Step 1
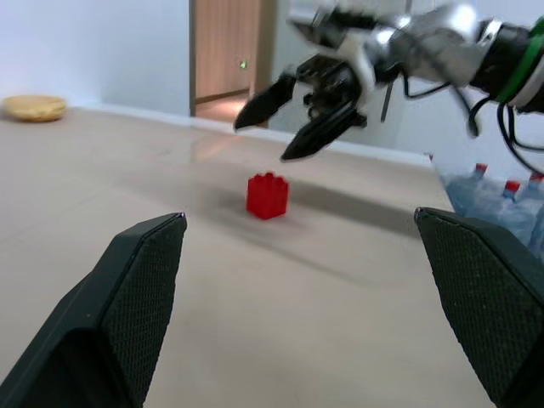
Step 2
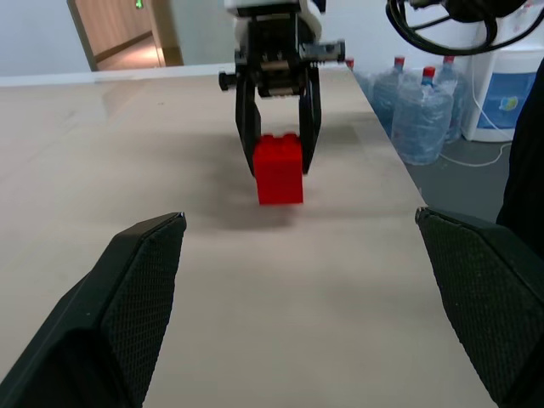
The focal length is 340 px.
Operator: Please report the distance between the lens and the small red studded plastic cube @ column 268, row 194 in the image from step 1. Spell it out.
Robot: Three hundred twenty-seven millimetres
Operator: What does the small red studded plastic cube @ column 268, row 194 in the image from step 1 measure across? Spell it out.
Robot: Forty-two millimetres
